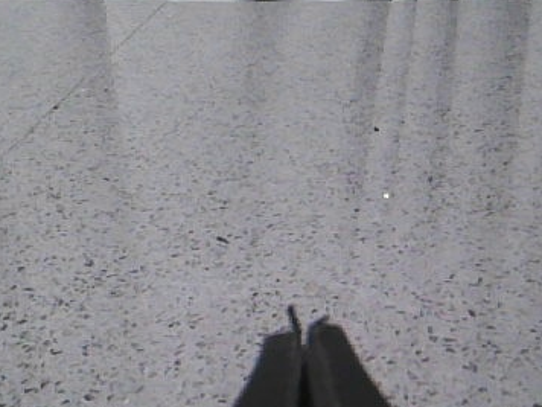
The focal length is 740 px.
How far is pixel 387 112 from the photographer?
396mm

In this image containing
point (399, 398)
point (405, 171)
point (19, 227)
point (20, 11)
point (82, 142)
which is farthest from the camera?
point (20, 11)

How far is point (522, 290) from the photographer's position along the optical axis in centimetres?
25.3

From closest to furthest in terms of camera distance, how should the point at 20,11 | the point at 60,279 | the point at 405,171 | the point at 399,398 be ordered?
the point at 399,398 → the point at 60,279 → the point at 405,171 → the point at 20,11

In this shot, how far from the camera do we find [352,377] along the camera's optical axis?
0.10 m

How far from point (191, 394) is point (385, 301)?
0.240ft

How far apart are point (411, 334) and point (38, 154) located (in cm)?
21.8

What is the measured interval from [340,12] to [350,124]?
8.38 inches

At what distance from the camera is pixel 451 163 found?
33.8 centimetres

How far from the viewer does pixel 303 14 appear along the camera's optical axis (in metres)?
0.57

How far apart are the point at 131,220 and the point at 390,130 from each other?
14.1 centimetres

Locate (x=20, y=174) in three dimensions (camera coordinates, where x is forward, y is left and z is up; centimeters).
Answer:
(35.4, 11.6, 1.4)

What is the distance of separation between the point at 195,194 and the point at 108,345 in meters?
0.10

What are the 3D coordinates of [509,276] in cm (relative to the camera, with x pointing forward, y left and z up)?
(26.1, -8.4, -2.6)

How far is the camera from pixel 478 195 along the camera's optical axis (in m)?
0.31

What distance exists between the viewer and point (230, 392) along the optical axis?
0.722 ft

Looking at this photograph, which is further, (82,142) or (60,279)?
(82,142)

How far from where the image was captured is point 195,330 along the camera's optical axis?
24.6 centimetres

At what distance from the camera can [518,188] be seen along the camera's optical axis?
0.31 m

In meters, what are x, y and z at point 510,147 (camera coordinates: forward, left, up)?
(0.350, -0.114, 0.027)

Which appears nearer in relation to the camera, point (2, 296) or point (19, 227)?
point (2, 296)

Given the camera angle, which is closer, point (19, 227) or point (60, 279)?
point (60, 279)

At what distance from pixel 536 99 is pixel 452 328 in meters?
0.21
